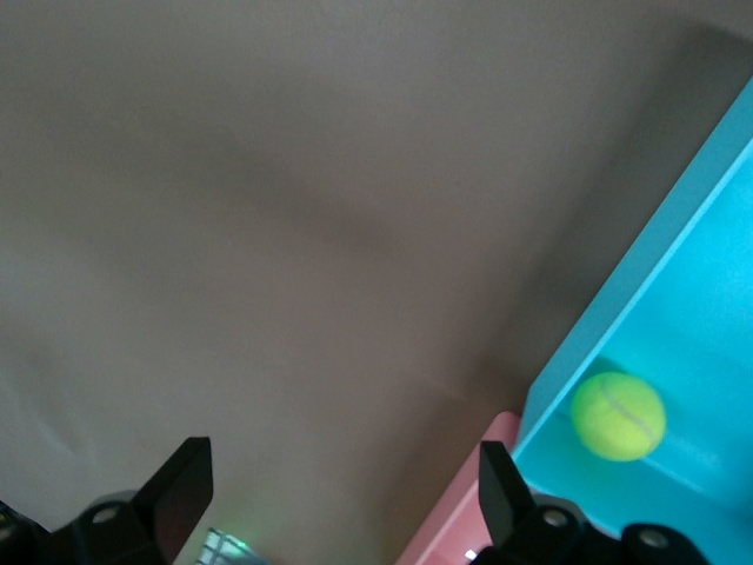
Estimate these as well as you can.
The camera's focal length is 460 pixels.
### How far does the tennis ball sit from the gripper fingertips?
Approx. 10.4 inches

